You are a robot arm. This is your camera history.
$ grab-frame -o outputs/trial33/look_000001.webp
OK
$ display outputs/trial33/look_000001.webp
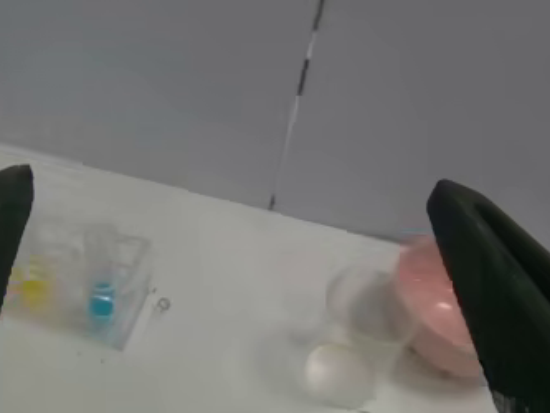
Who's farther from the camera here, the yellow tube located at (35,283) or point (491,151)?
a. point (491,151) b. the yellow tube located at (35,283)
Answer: a.
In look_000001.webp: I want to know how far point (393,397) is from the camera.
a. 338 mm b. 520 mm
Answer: b.
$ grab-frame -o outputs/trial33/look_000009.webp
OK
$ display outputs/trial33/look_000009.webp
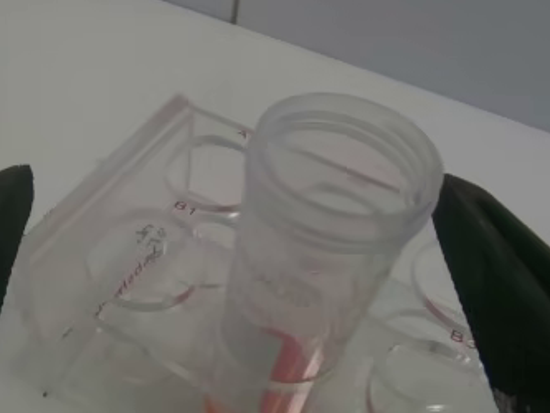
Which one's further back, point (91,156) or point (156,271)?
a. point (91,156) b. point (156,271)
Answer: a.
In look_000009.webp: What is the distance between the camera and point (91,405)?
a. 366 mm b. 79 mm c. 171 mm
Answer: c.
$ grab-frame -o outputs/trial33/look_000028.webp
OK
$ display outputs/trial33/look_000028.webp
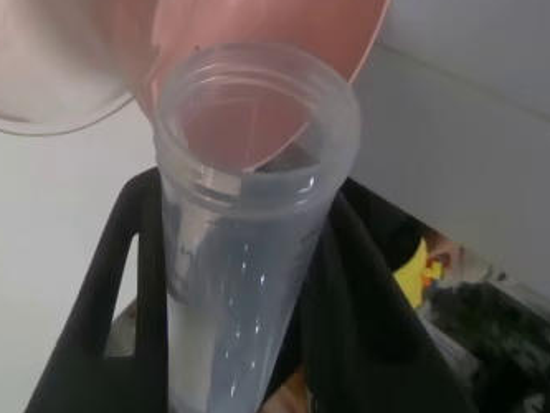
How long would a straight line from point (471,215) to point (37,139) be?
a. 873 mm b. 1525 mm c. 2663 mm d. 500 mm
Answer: d.
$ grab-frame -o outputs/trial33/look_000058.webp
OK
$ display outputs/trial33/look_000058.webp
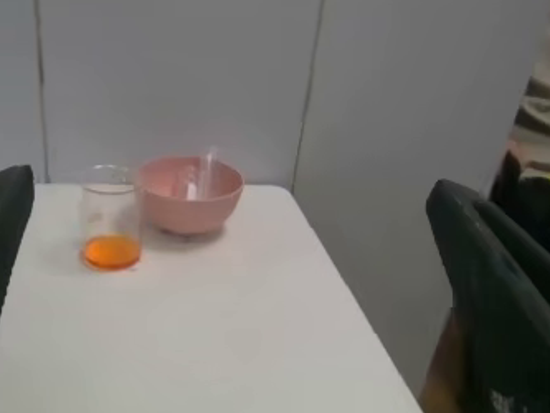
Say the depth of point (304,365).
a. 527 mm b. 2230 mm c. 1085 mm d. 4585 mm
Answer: a.
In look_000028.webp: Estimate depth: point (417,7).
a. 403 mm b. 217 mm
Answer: a.
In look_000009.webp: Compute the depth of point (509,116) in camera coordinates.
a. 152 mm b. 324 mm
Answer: b.
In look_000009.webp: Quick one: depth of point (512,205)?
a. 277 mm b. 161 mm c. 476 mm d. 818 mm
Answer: a.
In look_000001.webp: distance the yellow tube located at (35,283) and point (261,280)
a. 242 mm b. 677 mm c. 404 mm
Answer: a.
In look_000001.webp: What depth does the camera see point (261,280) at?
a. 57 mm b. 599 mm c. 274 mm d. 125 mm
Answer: b.
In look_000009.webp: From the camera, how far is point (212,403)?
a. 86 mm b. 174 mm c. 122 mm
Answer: b.
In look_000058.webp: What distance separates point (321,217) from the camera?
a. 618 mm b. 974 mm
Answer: b.
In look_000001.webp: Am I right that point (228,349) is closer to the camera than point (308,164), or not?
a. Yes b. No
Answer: a.
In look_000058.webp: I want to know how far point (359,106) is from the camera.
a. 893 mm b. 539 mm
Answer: a.
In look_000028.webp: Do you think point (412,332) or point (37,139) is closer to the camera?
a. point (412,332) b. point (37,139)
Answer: a.
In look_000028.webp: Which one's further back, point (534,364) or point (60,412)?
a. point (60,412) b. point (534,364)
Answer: b.
